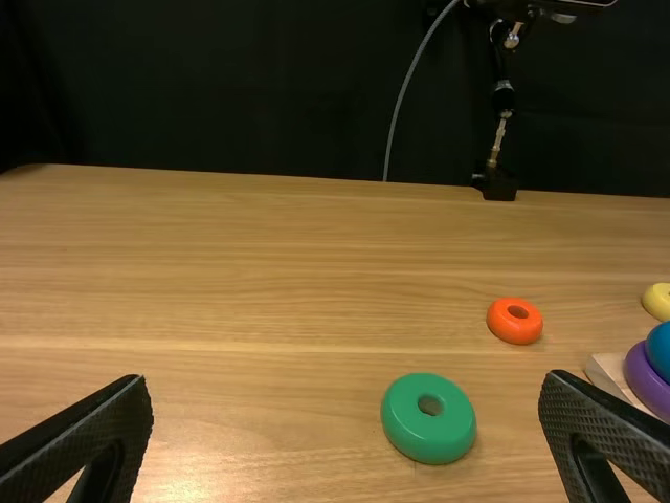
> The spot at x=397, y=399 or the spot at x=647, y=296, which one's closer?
Looks like the spot at x=397, y=399.
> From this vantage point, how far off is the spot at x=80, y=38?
591 mm or so.
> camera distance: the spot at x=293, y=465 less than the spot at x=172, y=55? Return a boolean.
true
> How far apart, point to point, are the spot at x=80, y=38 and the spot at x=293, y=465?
Best guess: 663 mm.
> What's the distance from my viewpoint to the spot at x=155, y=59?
Estimated at 610 mm.
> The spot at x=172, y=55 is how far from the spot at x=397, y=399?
It comes to 598 mm.
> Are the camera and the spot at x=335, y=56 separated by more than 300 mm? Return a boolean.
true
